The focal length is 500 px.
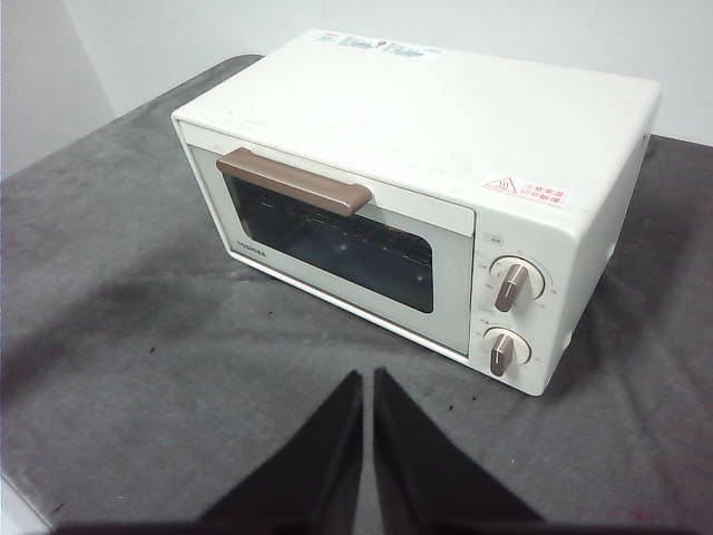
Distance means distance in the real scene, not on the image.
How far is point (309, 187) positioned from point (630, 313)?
1.096 feet

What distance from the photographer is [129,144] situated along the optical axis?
2.744 ft

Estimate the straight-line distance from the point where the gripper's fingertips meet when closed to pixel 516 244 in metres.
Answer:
0.22

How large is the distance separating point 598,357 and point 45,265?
25.35 inches

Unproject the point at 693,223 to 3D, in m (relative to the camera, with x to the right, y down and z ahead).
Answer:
(0.366, -0.048, 0.563)

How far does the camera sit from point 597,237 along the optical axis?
34.1 centimetres

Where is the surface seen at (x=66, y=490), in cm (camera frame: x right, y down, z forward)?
(-25.0, 18.8, 42.0)

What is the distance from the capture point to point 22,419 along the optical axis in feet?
1.56

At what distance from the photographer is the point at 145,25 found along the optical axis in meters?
1.19

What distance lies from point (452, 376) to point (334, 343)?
120 mm

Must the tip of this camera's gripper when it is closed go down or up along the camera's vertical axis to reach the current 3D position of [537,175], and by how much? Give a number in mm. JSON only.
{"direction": "up", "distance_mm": 88}

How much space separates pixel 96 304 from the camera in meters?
0.57

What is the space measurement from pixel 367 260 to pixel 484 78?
0.18 m

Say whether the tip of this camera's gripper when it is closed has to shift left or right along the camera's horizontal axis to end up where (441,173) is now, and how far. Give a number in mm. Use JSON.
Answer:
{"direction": "right", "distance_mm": 51}

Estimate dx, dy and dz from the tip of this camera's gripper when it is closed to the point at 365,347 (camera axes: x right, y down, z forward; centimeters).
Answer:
(-0.1, 5.0, 36.9)

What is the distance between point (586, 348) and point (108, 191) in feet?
2.19

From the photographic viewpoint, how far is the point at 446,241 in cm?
35.2

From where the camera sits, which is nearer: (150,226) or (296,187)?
(296,187)

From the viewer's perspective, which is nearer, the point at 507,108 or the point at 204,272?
the point at 507,108

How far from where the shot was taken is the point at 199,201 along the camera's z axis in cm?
69.8

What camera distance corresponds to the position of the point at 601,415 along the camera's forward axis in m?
0.42

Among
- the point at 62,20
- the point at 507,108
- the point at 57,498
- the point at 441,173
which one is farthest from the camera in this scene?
the point at 62,20

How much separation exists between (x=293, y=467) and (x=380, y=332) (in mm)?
426

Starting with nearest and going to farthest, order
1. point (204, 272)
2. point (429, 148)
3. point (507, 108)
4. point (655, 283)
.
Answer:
point (429, 148), point (507, 108), point (655, 283), point (204, 272)

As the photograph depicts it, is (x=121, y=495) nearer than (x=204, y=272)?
Yes

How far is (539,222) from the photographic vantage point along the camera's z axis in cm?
29.5

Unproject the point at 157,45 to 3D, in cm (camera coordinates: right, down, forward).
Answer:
(-49.7, -52.9, 120.8)
